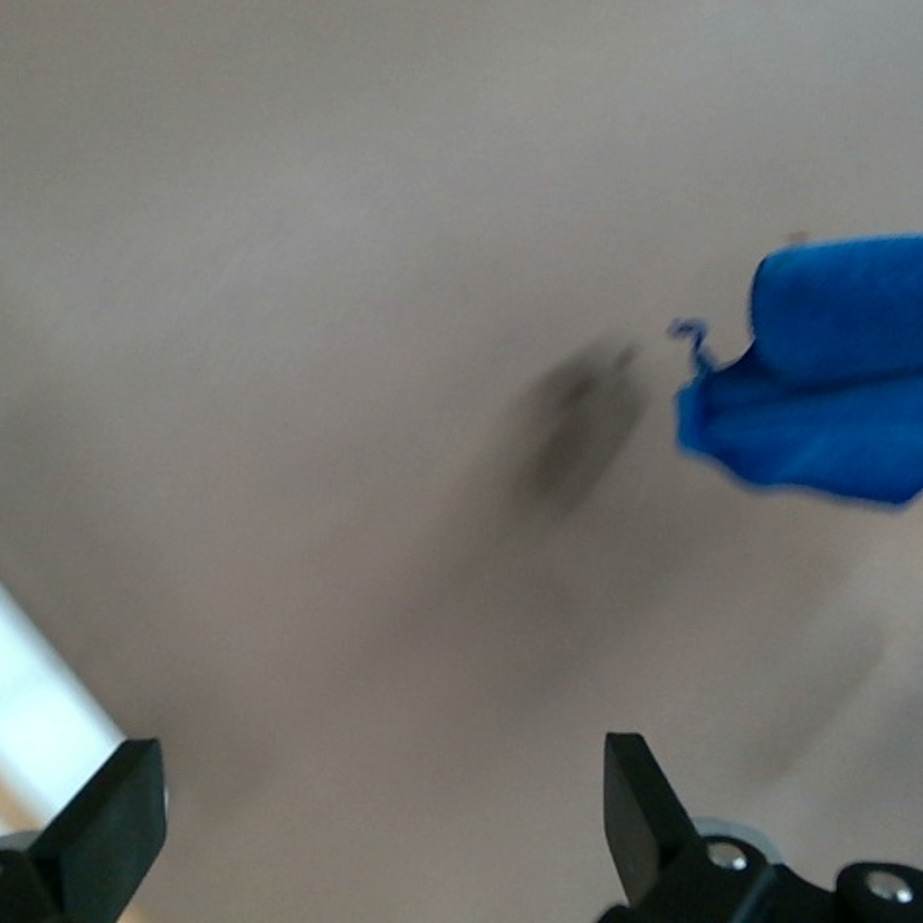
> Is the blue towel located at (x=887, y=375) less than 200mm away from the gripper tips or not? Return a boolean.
False
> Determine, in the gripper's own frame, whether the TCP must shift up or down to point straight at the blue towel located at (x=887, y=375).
Up
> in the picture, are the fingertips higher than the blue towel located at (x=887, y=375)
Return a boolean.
False
